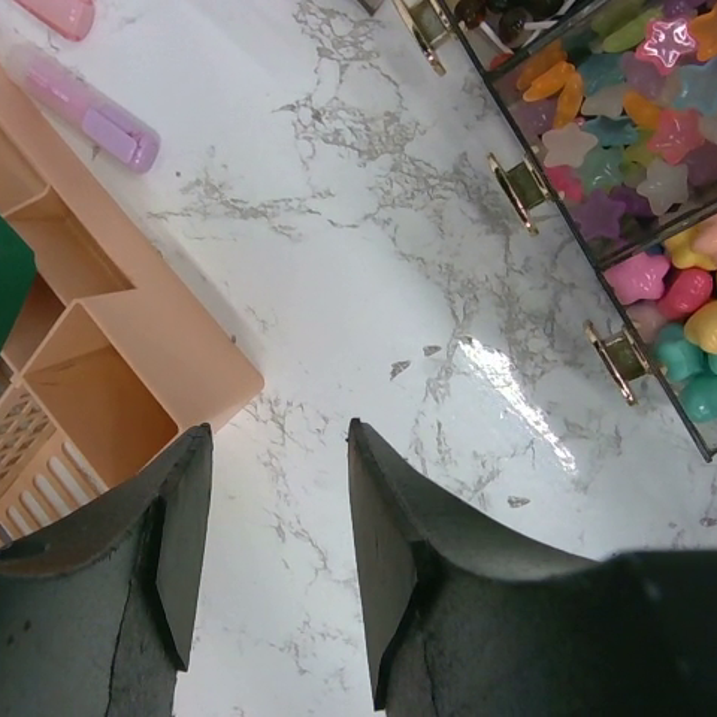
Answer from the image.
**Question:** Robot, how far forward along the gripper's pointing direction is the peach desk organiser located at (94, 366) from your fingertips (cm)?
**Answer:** 13.8 cm along the approach axis.

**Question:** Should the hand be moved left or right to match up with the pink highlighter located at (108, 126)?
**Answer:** left

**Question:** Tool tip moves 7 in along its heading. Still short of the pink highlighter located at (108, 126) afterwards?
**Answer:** Yes.

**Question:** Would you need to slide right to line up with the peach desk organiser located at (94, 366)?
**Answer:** No.

